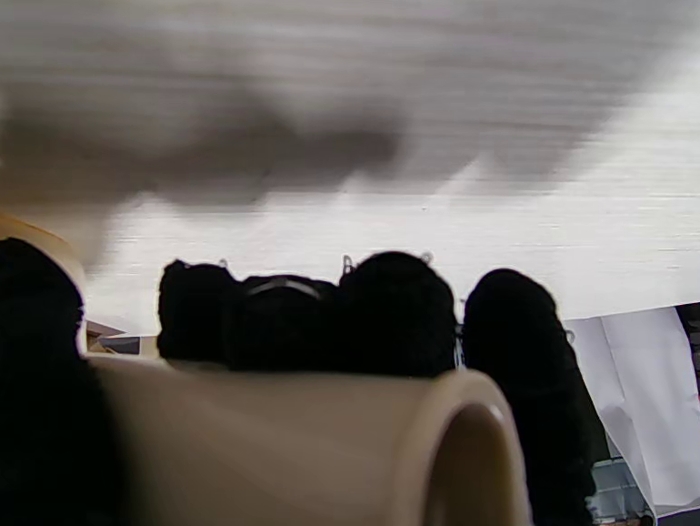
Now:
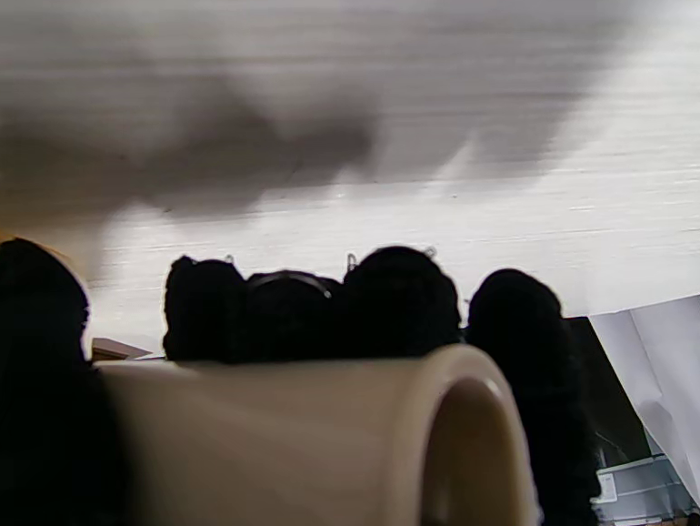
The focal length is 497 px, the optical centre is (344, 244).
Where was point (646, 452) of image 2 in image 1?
[606, 455]
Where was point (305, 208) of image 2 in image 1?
[307, 209]
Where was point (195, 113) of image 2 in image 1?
[212, 114]
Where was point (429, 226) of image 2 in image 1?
[428, 232]
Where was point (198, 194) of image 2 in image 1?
[203, 190]
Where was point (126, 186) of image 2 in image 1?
[132, 178]
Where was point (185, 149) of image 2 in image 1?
[197, 148]
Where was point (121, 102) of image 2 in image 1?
[140, 100]
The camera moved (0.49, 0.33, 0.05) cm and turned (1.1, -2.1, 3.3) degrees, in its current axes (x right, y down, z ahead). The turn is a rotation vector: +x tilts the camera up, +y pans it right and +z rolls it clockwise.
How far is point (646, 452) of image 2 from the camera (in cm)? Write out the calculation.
Same point in image 1: (606, 455)
Lens distortion: small
Without the rotation = (606, 455) rotated by (-1.1, 2.1, -3.3) degrees = (644, 454)
Disparity in x = 644 − 646 = -2 px, too small to triangulate
Estimated depth ≈ 66.3 cm
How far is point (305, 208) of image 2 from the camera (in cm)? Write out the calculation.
Same point in image 1: (307, 209)
Lens distortion: small
Without the rotation = (307, 209) rotated by (-1.1, 2.1, -3.3) degrees = (324, 220)
Disparity in x = 324 − 305 = 19 px
Pixels from centre = 324 − 344 = -20 px
Depth = (focal length × move right − pixels from centre × move ahead) / disparity = (497 × 0.49 − (-20) × 0.05) / 19 = (243.53 − (-1)) / 19 = 244.53 / 19 = 12.9 cm
